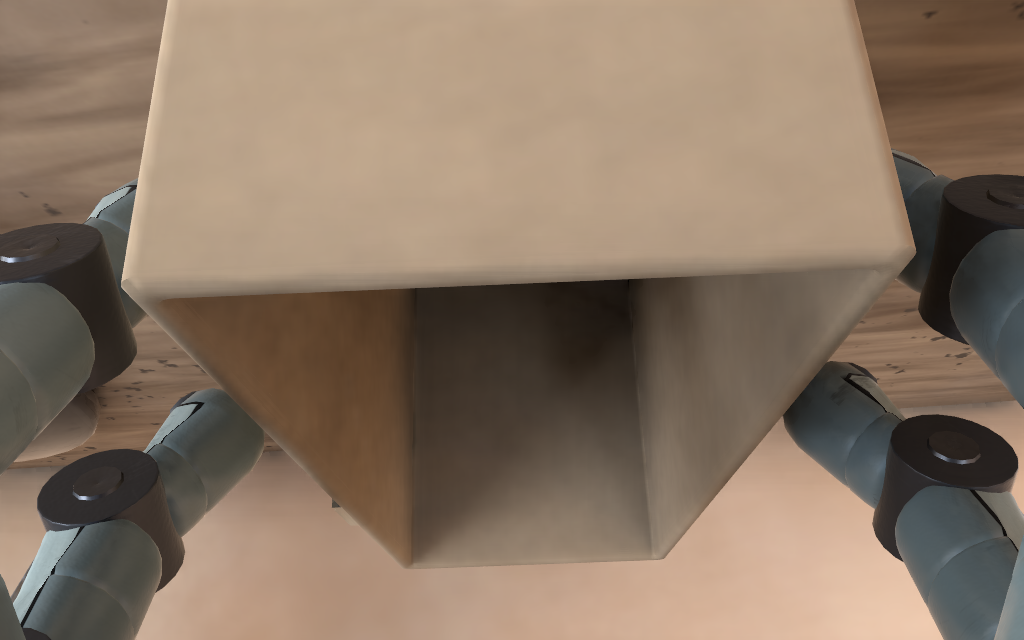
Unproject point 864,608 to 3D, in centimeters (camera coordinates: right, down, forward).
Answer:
(19.4, 15.9, 48.3)

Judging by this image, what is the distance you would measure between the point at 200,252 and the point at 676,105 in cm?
4.0

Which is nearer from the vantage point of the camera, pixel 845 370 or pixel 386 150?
pixel 386 150

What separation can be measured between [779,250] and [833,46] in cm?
2.1

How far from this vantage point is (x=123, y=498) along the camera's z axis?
120 millimetres

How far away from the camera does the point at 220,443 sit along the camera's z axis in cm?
13.5

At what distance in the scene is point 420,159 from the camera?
71 millimetres

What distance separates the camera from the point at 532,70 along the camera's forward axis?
0.074 m

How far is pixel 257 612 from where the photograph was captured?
0.526 meters

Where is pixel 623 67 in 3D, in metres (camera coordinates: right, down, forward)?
(0.009, -0.021, 0.074)

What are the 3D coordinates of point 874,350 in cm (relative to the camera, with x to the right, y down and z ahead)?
(17.8, 1.5, 43.1)

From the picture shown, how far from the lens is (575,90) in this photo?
0.073 metres

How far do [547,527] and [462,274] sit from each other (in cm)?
14.7

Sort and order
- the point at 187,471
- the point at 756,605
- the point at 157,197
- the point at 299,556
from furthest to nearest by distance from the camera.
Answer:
the point at 299,556 → the point at 756,605 → the point at 187,471 → the point at 157,197

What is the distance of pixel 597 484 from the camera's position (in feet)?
0.681

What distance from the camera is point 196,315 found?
0.250 ft

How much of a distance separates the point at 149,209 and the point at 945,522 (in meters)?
0.099

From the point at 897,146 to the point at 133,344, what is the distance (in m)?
0.239

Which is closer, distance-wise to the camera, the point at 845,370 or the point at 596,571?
the point at 845,370

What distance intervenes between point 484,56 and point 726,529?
47.5 cm

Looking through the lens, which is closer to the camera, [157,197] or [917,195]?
[157,197]

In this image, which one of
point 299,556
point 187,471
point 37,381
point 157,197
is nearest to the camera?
point 157,197

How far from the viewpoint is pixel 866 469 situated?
12.7 centimetres
